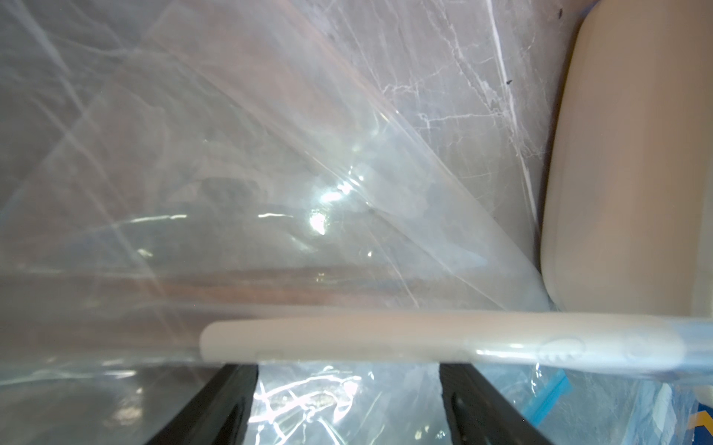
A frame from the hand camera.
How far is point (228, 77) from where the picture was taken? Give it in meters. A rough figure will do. About 0.09 m.
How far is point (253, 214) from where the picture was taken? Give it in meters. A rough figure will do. About 0.10 m.
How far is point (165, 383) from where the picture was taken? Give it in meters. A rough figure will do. About 0.09 m.
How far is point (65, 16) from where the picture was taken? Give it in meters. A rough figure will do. About 0.07 m.
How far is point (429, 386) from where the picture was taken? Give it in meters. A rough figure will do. About 0.14 m.
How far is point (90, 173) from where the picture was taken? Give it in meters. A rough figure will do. About 0.07 m.
